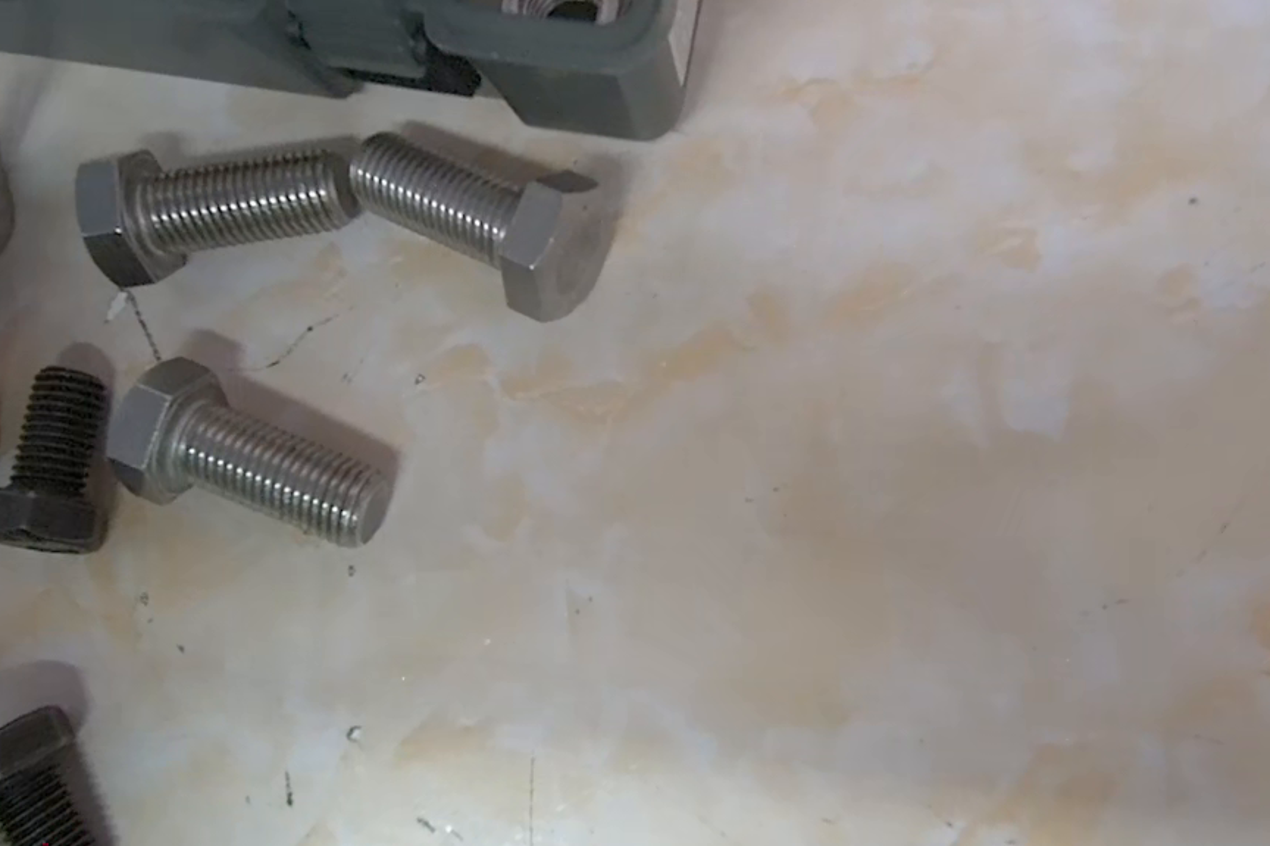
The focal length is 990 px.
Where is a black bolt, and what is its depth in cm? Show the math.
Location: (43, 511)
Edges: (33, 548), (59, 366)
Span in pixels = sqrt((59 - 33)**2 + (548 - 366)**2) = 184 px
Physical span ~ 3.6 cm
Distance from the camera = focal length * physical span / span in pixels = 990 * 3.6 / 184 = 19.4 cm
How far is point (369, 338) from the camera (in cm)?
20.9
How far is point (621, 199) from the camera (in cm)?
20.3
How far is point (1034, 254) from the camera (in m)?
0.190
